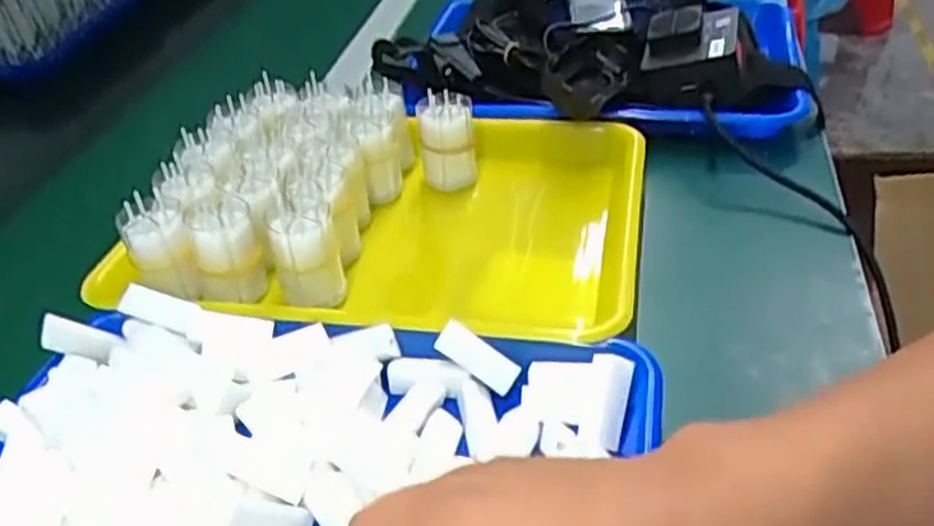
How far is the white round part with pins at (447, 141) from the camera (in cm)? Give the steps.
Edges: (443, 91), (456, 191)
True size ~ 7.3 cm
Apparent size = sqrt((456 - 443)**2 + (191 - 91)**2) = 101 px
Focal length ~ 840 px
Distance from the camera = focal length * true size / apparent size = 840 * 7.3 / 101 = 60.7 cm
